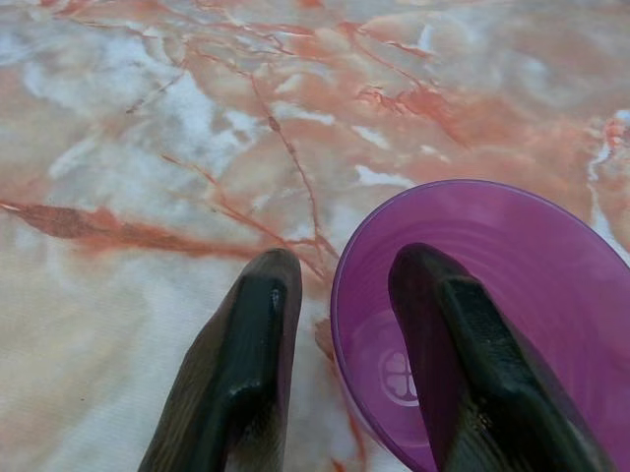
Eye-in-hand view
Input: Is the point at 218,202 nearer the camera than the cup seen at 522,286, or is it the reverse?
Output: Pretty sure it's the cup seen at 522,286.
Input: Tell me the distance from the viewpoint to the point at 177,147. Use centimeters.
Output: 21.6 cm or so.
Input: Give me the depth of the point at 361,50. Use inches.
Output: Close to 10.5 in.
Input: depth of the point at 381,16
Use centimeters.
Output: Maybe 29.0 cm.
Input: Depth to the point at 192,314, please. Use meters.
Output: Close to 0.169 m.
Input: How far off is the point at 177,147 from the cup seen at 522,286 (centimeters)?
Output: Roughly 18.1 cm.
